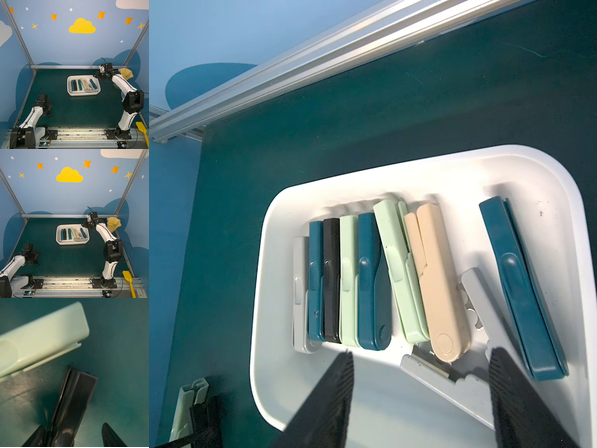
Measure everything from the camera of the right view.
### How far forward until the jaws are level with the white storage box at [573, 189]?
Around 0.101 m to go.

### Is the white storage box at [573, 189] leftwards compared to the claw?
No.

